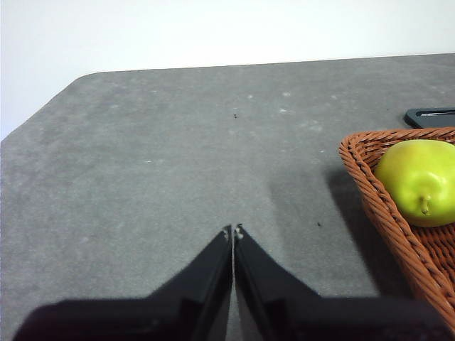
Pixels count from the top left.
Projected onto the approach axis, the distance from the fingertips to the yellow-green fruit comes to 10.1 cm.
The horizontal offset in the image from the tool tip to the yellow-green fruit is 13.4 cm to the right.
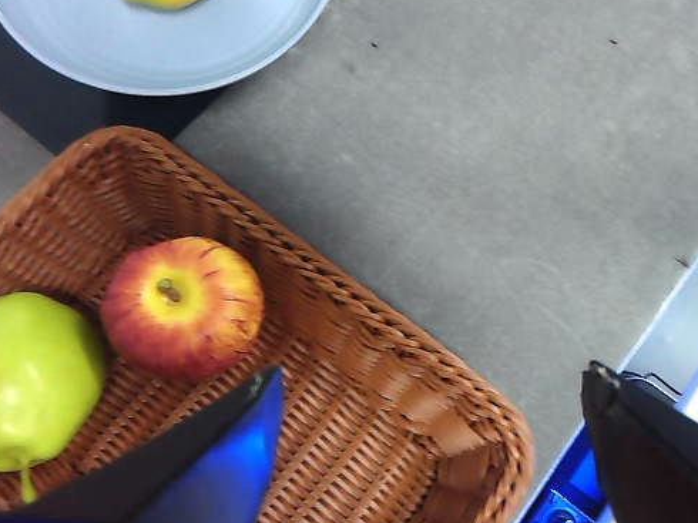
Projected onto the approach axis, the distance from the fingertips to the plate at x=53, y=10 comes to 35.3 cm.
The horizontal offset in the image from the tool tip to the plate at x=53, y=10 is 25.8 cm to the left.
